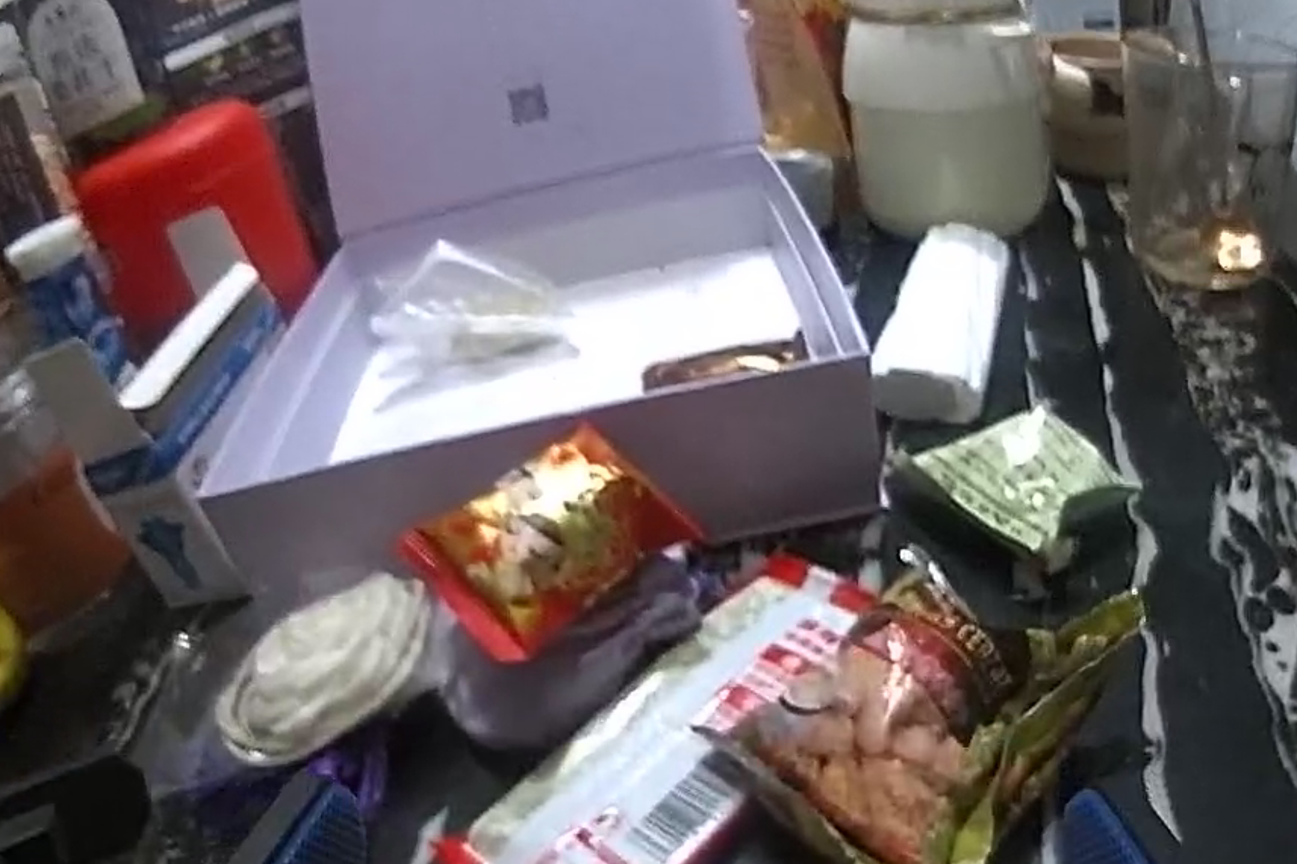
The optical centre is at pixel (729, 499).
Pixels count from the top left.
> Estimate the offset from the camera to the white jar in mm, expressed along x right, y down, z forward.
(103, -201, 368)
